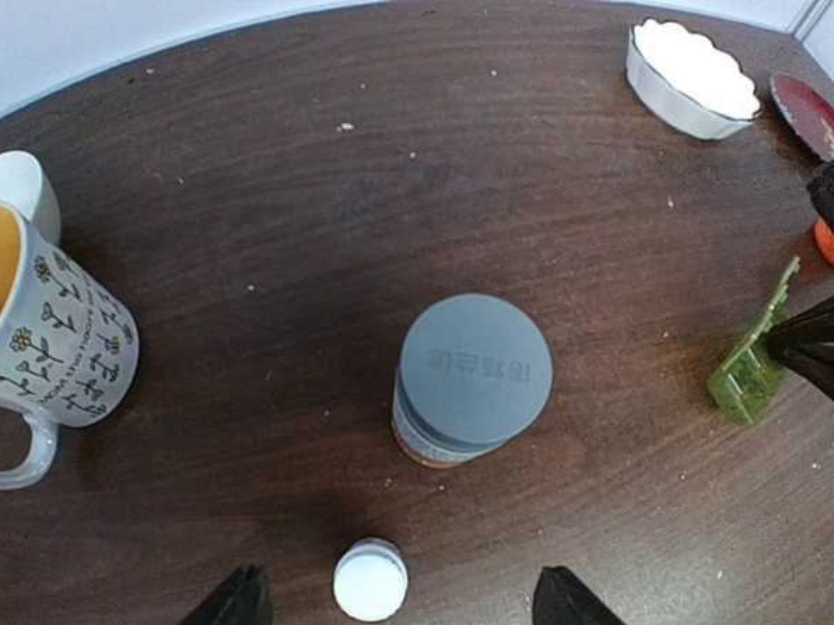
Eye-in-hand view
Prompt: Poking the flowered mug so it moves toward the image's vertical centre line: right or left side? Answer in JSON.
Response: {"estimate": "left"}

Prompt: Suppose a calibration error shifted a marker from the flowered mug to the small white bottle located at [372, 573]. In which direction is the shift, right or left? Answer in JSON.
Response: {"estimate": "right"}

